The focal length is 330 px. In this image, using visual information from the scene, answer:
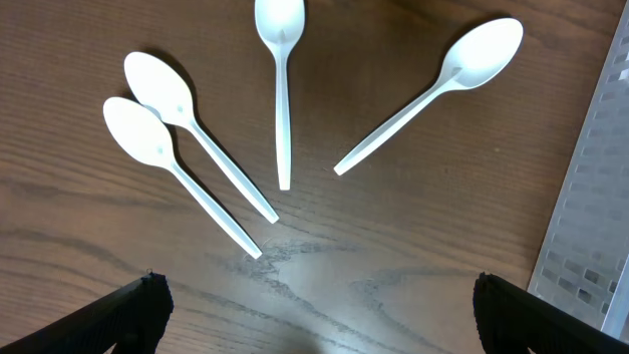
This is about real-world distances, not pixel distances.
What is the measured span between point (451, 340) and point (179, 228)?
9.65 inches

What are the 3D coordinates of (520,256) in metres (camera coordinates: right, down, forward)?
(0.165, 0.064, 0.257)

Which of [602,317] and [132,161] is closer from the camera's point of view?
[602,317]

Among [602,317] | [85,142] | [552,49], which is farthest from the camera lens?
[85,142]

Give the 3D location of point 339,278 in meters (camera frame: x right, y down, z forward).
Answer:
(0.021, 0.083, 0.267)

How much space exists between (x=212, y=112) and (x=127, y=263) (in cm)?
14.8

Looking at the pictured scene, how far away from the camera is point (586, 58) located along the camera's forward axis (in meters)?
0.241

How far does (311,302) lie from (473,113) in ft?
0.652

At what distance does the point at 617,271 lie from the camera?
17.6cm

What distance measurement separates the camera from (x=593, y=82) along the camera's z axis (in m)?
0.243

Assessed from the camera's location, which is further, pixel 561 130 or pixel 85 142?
pixel 85 142

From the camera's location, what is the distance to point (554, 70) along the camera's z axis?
24.3cm

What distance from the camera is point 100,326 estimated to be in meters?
0.068

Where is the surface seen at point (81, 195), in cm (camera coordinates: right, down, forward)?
(-19.6, 1.5, 27.4)

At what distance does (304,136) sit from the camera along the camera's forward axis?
0.258 meters

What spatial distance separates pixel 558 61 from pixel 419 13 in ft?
0.364

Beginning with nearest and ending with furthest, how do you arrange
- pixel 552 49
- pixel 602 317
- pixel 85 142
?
pixel 602 317, pixel 552 49, pixel 85 142

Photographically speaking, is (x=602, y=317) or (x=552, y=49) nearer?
(x=602, y=317)

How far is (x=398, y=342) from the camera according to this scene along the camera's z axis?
0.886ft

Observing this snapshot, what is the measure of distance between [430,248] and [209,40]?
0.241 m

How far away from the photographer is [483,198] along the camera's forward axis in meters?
0.255

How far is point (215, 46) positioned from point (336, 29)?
96mm

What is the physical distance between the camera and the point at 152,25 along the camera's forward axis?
0.257m
